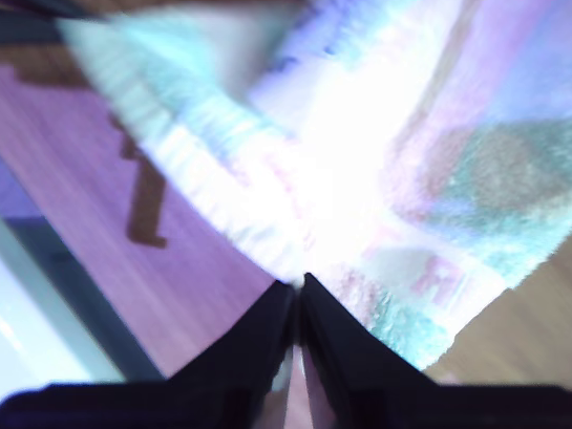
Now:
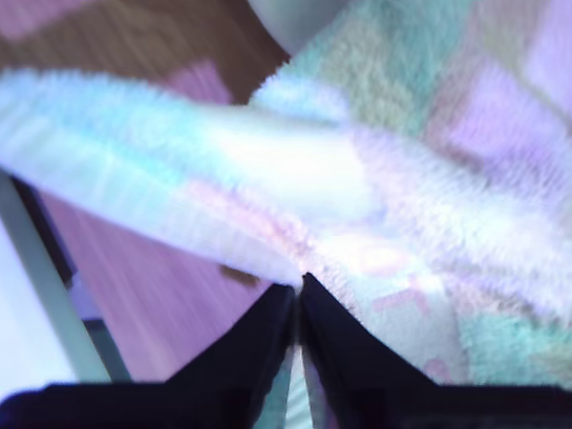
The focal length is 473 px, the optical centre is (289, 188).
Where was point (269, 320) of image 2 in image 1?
on the gripper
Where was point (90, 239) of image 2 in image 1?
[10, 104]
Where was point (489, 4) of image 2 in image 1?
out of view
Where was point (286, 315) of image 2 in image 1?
on the gripper
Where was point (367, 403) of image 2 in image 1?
on the gripper
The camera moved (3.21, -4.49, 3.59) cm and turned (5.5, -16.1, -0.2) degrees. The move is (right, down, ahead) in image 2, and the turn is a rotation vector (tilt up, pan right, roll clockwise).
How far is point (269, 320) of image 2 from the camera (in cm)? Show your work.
Same point in image 1: it moves with the camera, so can't triangulate
Estimated depth ≈ 10.0 cm
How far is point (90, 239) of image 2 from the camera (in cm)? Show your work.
Same point in image 1: (10, 104)
Lens distortion: small
Without the rotation = (10, 104) rotated by (-5.5, 16.1, 0.2) degrees = (170, 156)
Disparity in y = 156 - 239 = -83 px
Pixels from centre = 156 - 188 = -32 px
Depth = (focal length · move down - pixels from centre · move ahead) / disparity = (473 · (-4.49) - (-32) · 3.59) / (-83) = (-2123.77 - (-114.88)) / (-83) = -2008.89 / (-83) = 24.2 cm
